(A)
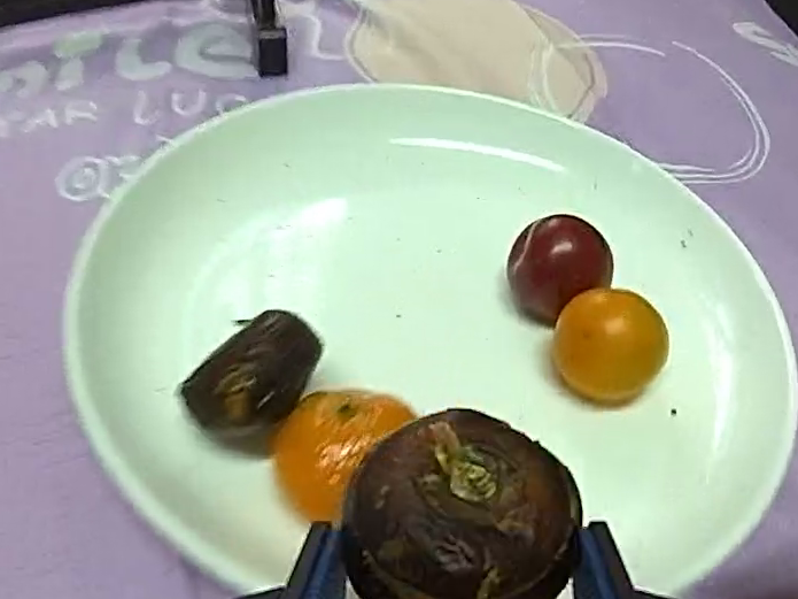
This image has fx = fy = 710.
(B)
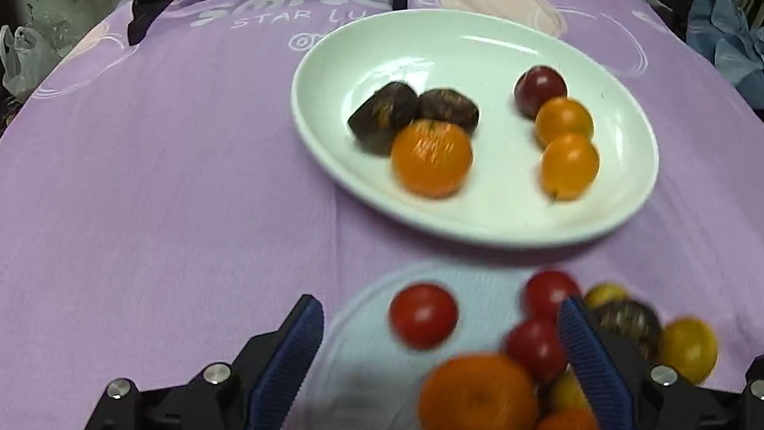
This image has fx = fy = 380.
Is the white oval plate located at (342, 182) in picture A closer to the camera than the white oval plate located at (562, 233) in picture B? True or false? false
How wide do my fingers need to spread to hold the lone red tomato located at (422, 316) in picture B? approximately 3.0 cm
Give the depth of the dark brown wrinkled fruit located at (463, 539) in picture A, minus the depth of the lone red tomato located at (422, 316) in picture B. -4.1 cm
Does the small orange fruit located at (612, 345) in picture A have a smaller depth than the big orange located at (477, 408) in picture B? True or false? false
